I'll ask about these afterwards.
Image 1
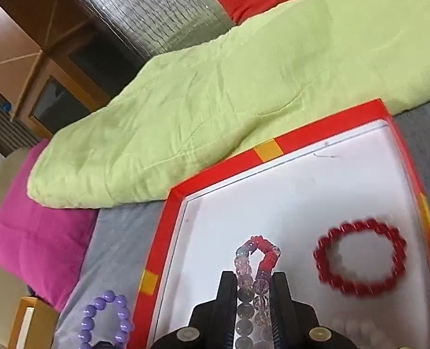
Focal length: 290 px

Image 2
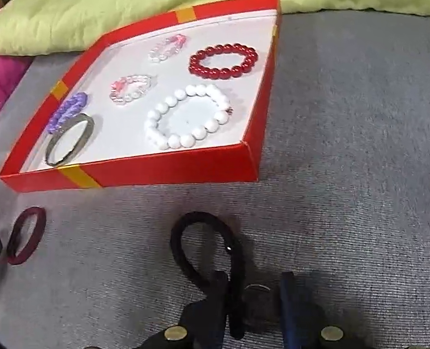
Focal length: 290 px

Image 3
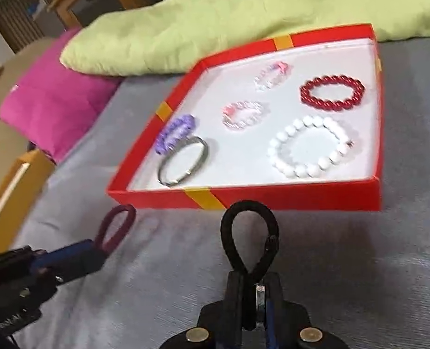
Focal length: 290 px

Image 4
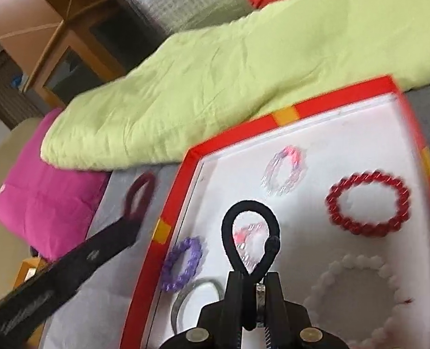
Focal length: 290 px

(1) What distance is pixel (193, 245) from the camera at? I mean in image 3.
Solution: 21.5 cm.
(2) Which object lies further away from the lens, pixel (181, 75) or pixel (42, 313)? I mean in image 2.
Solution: Pixel (181, 75).
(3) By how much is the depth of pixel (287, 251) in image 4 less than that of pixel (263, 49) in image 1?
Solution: 10.4 cm.
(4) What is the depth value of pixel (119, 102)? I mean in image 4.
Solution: 49.4 cm.
